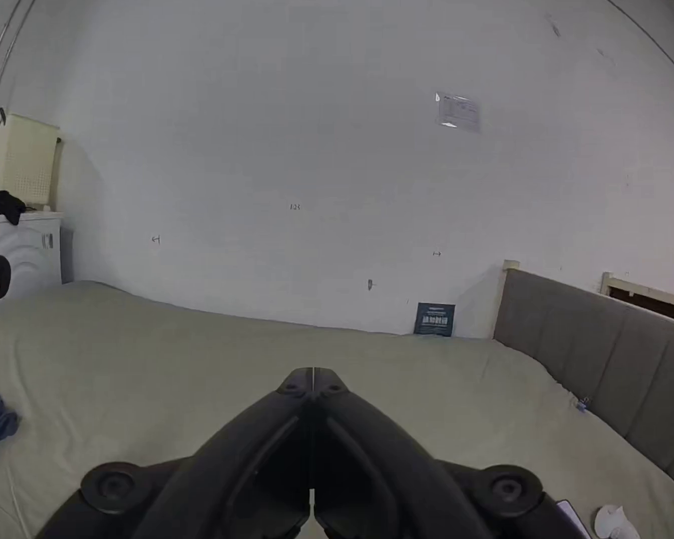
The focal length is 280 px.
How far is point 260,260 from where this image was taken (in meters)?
1.145

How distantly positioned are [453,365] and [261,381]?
0.591m

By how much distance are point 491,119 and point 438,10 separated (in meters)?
0.636

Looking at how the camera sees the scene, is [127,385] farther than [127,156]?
No

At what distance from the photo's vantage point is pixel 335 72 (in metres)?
1.021

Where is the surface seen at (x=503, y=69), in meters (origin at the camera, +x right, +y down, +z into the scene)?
(0.850, -0.959, 1.017)

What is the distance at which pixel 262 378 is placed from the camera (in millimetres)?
680

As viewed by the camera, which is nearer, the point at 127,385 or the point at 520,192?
the point at 127,385

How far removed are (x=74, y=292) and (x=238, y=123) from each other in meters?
1.054

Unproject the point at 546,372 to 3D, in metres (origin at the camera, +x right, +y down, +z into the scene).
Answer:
(0.653, 0.330, 0.703)

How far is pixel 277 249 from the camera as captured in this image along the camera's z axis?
44.86 inches

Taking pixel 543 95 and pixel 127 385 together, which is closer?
pixel 127 385

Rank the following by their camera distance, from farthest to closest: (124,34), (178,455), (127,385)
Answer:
(124,34) > (127,385) > (178,455)

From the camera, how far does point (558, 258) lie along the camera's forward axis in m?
1.178

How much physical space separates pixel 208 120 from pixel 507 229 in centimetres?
142.5

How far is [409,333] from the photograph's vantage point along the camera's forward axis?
1.211 metres

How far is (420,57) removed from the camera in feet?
3.318

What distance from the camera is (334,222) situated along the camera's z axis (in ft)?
3.702

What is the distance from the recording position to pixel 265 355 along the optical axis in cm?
80.7

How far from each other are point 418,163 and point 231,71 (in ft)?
3.036

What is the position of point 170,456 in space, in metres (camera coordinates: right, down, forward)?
(-0.273, 0.326, 0.362)

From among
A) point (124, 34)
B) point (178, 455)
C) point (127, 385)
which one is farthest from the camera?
point (124, 34)

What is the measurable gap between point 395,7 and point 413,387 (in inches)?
62.21
